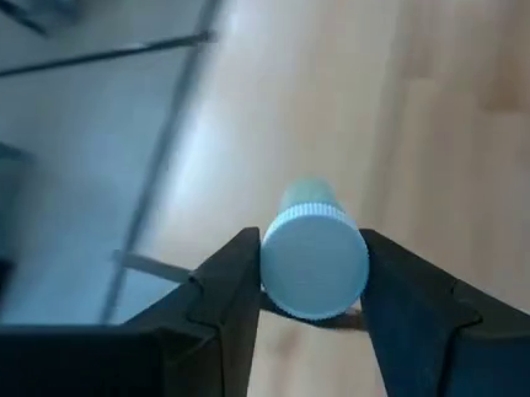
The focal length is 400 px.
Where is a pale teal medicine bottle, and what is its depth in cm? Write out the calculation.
Position in the image: (312, 263)
Edges: (261, 249), (368, 249)
Apparent span = 368 − 261 = 107 px
True span ≈ 2.4 cm
Distance = focal length × true span / apparent span = 400 × 2.4 / 107 = 9.0 cm
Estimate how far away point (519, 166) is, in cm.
35.8
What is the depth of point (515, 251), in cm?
33.8
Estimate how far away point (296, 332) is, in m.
0.416
